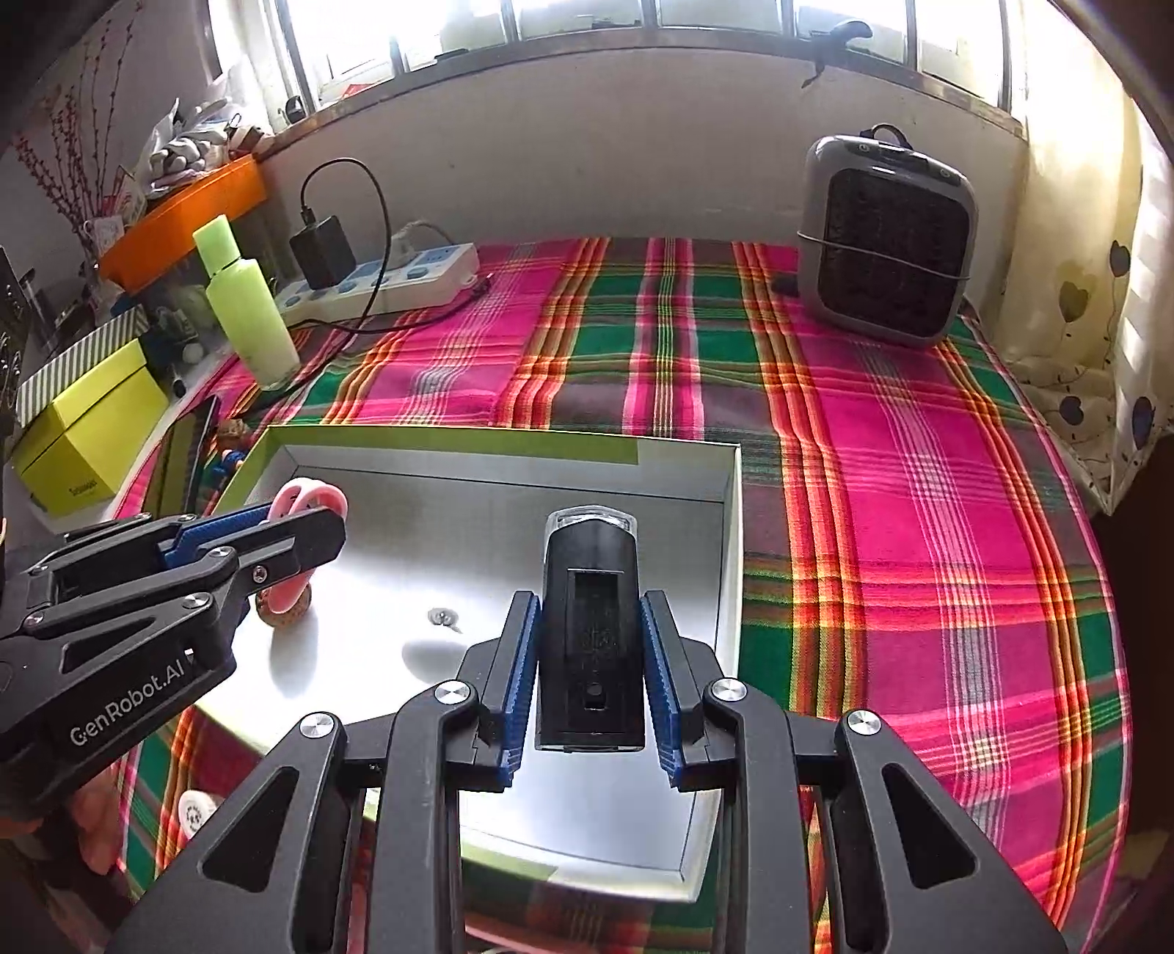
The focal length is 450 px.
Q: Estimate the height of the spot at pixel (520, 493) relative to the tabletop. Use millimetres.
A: roughly 0 mm
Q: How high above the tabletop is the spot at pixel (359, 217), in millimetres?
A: roughly 51 mm
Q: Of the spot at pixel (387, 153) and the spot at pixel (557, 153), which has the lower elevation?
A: the spot at pixel (557, 153)
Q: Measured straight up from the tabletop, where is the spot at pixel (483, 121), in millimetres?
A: roughly 132 mm
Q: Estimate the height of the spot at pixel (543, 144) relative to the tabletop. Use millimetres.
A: roughly 92 mm
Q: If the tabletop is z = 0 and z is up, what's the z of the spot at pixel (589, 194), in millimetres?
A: roughly 27 mm
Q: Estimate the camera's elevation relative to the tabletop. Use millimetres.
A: roughly 154 mm
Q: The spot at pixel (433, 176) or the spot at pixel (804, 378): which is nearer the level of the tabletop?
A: the spot at pixel (804, 378)
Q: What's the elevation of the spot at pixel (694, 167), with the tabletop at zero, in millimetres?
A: roughly 58 mm
